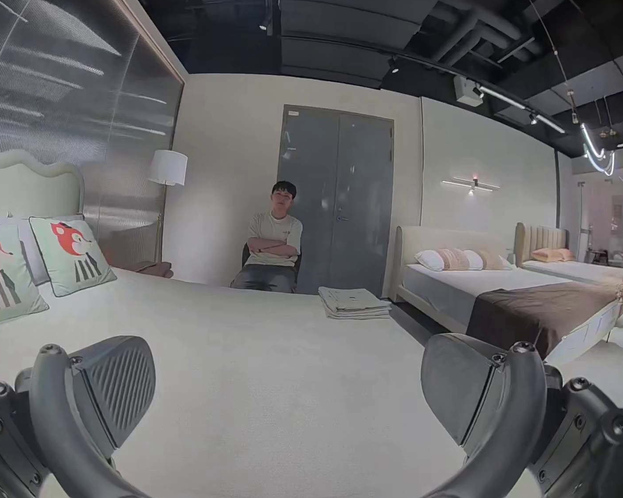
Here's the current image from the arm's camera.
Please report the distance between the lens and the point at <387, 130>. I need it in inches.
114 inches from the camera.

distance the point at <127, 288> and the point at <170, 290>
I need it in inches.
They're about 9 inches apart.

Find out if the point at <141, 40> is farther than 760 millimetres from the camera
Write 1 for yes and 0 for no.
1

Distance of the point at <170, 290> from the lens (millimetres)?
I'd estimate 1118 millimetres.

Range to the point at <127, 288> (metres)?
1.00 metres, roughly.

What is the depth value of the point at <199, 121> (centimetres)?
Approximately 259 centimetres.

